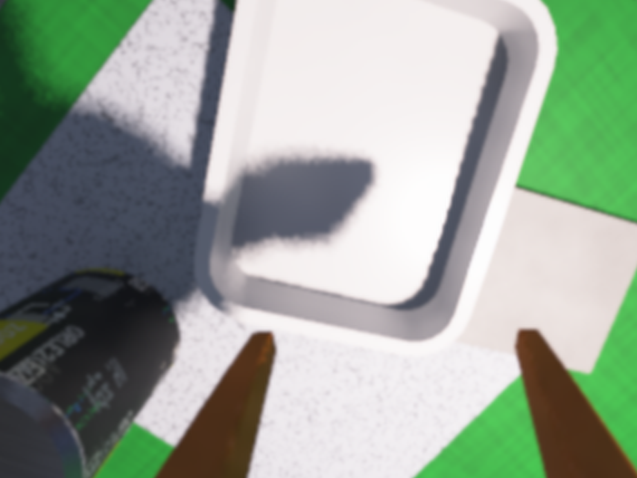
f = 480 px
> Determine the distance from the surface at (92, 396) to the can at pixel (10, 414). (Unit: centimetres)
2.6 cm
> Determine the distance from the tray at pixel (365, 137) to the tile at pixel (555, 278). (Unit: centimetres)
13.2 cm
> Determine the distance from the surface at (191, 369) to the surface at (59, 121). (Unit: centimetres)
14.3 cm
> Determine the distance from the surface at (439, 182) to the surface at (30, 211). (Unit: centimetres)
20.7 cm
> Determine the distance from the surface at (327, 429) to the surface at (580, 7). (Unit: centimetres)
27.3 cm
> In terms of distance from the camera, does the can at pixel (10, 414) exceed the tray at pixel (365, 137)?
nope
